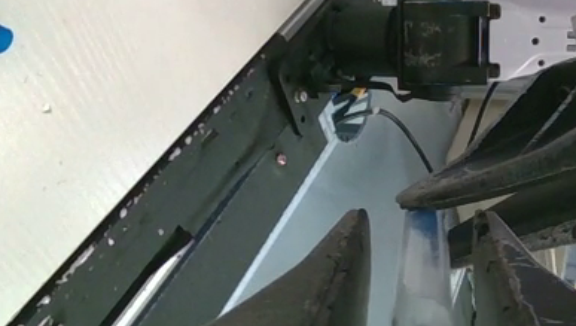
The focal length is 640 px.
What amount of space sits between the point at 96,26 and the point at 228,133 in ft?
0.423

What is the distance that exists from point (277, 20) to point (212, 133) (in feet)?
0.387

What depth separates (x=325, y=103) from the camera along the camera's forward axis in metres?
0.578

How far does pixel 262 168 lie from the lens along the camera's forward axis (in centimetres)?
50.6

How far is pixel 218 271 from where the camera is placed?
47.0 centimetres

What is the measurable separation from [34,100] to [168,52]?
9.7cm

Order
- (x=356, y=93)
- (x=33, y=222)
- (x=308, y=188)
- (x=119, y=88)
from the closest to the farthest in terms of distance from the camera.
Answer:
(x=33, y=222) < (x=119, y=88) < (x=308, y=188) < (x=356, y=93)

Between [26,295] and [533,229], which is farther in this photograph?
[26,295]

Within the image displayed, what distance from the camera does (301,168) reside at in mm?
553

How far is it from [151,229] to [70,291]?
6.1 cm

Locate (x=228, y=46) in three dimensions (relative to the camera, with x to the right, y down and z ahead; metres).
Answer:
(-0.039, -0.082, 0.468)

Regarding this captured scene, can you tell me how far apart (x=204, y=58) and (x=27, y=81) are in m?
0.130

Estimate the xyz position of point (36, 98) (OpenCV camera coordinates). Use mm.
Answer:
(-120, -32, 346)

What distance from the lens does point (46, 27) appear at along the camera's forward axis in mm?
346

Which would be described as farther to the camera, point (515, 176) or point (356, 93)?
point (356, 93)

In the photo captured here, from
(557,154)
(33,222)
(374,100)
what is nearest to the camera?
(557,154)

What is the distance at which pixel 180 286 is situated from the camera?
0.441m

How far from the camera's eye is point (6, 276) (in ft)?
1.119

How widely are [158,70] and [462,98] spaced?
612 millimetres

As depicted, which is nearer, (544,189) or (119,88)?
(544,189)

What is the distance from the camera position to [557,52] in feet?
1.560

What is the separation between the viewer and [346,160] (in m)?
0.627

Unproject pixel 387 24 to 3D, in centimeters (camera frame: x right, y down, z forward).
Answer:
(8.3, -11.4, 52.0)
